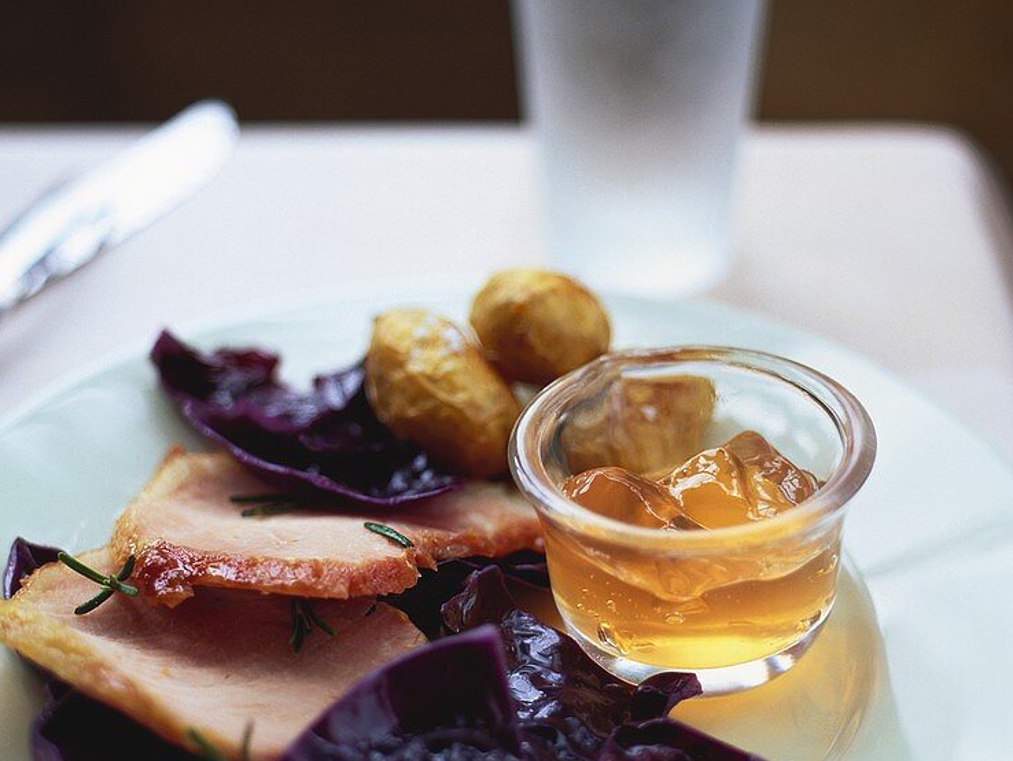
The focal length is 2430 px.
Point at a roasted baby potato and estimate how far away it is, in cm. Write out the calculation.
Position in the image: (439, 390)
Opposite edges: (378, 316), (505, 469)
Size in the image = √((505 - 378)² + (469 - 316)²) = 199 px
Real size ≈ 4.7 cm
Distance from the camera = focal length · real size / size in the image = 2430 · 4.7 / 199 = 57.4 cm
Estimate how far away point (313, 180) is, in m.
0.76
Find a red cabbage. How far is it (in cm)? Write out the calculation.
Position in the image: (297, 427)
Opposite edges: (153, 360), (448, 491)
Size in the image = √((448 - 153)² + (491 - 360)²) = 323 px
Real size ≈ 7.8 cm
Distance from the camera = focal length · real size / size in the image = 2430 · 7.8 / 323 = 58.7 cm
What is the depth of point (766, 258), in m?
0.71
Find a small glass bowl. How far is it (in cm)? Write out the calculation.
Position in the image: (708, 568)
Opposite edges: (656, 349), (732, 688)
Size in the image = √((732 - 656)² + (688 - 349)²) = 347 px
Real size ≈ 7.5 cm
Distance from the camera = focal length · real size / size in the image = 2430 · 7.5 / 347 = 52.5 cm
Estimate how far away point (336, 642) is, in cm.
50.8
